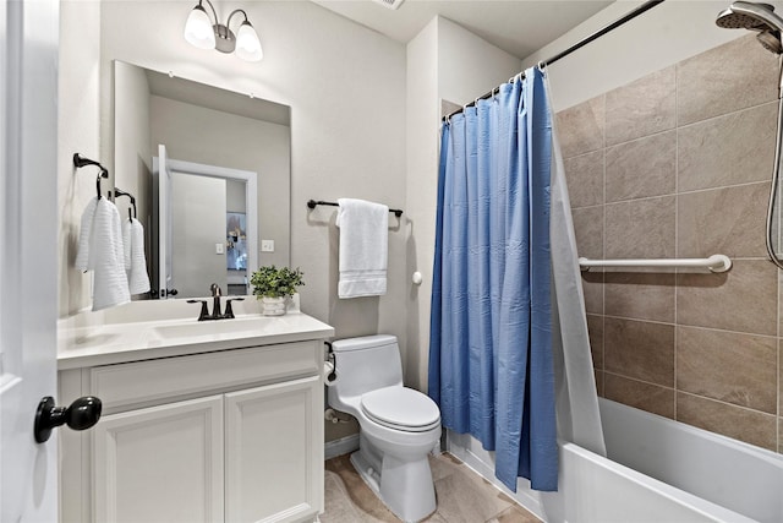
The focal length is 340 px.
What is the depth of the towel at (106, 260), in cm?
109.4
